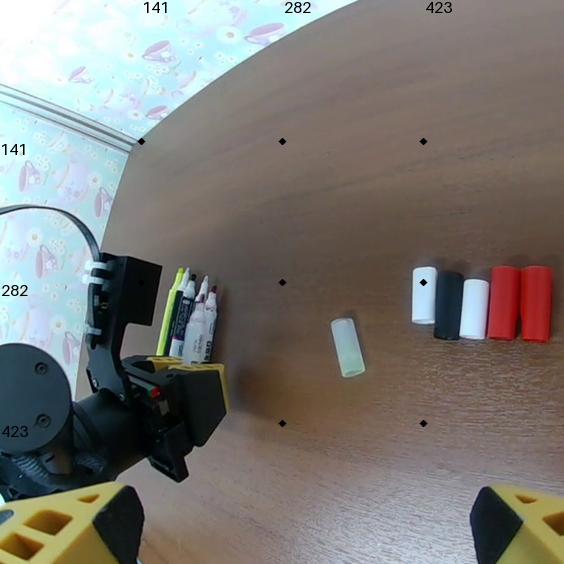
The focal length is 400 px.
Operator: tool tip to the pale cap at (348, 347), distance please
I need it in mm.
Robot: 164 mm
